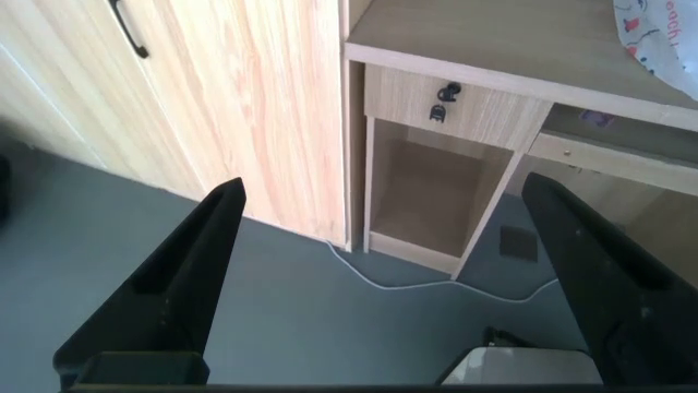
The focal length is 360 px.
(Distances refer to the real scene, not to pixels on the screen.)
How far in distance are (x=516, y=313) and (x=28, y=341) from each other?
54.93 inches

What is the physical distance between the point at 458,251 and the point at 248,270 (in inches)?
25.44

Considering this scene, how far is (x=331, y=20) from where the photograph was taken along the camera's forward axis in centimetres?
54.1

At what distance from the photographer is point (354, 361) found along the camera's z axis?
3.192ft

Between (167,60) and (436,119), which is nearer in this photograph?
(436,119)

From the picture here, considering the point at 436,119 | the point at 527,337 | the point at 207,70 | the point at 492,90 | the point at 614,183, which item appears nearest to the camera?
the point at 492,90

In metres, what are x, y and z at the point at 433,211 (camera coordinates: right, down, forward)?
(0.258, 0.030, 1.108)

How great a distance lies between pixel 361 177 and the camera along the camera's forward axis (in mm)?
919

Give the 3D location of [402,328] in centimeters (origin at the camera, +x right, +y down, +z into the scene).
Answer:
(15.2, 36.3, 102.9)

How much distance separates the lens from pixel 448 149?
4.023 feet

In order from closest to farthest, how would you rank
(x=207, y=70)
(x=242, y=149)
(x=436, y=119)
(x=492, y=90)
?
(x=492, y=90)
(x=436, y=119)
(x=207, y=70)
(x=242, y=149)

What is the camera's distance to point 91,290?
1.09m

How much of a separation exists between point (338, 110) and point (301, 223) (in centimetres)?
46.8

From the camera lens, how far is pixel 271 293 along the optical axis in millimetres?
1088

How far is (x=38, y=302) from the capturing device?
3.500 feet

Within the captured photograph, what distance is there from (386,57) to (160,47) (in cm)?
46.5

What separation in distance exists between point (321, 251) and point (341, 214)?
265 mm

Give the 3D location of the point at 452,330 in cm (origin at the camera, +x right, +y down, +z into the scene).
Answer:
(29.2, 36.8, 102.5)

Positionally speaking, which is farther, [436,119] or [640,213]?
[640,213]

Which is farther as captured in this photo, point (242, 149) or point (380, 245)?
point (380, 245)

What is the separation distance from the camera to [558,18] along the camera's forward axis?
632mm

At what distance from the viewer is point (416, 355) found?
0.98 metres

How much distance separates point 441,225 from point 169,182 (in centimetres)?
88.3
